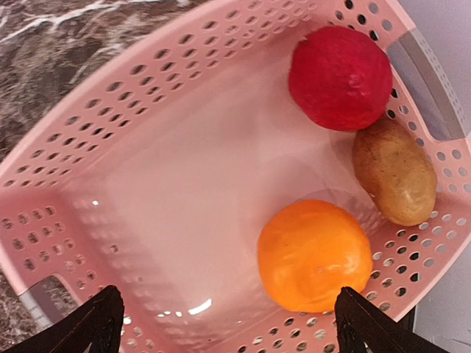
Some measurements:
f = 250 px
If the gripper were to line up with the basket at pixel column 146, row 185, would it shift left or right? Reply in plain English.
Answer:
Left.
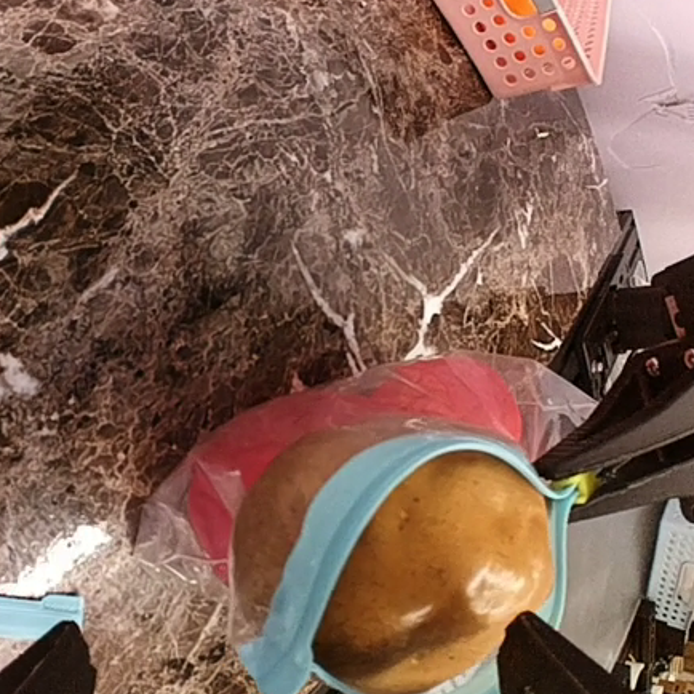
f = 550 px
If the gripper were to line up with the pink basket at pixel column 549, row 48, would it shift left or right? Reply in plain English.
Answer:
Right.
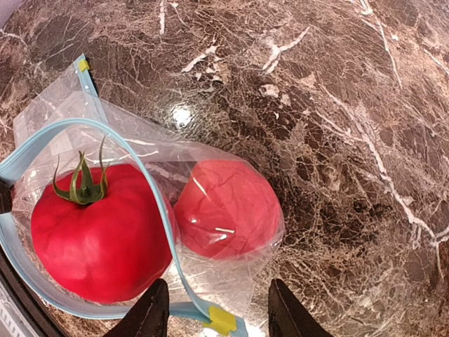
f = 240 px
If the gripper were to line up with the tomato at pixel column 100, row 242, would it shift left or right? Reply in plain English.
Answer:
Left.
